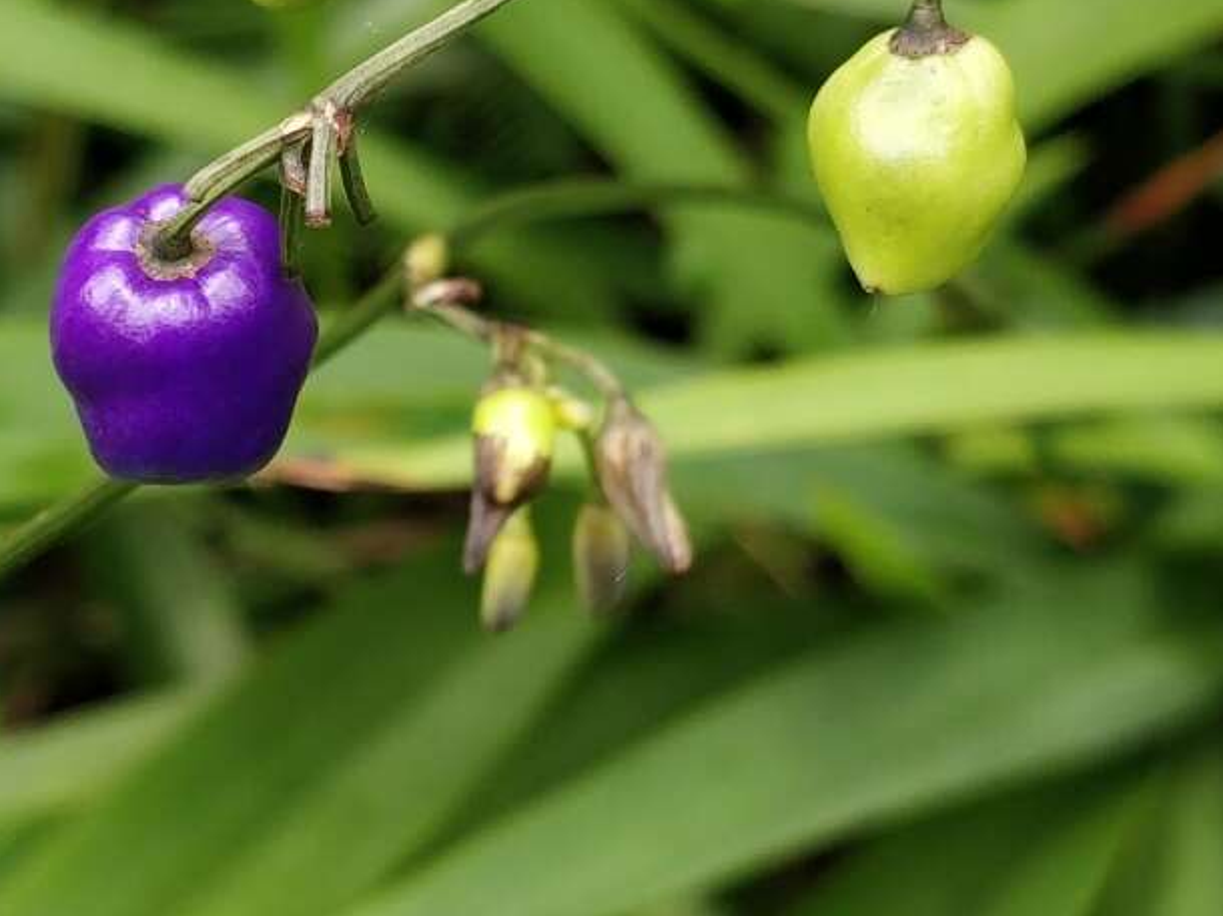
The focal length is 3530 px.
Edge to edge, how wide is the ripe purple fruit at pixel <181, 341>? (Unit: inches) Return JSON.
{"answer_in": 0.4}
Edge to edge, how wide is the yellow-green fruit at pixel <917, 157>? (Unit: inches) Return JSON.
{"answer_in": 0.3}
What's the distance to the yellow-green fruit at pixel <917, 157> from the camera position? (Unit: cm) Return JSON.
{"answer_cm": 13.6}
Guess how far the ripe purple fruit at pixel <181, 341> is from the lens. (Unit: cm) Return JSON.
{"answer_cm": 13.8}
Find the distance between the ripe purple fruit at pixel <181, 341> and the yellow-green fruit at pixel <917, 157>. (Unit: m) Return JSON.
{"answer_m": 0.029}
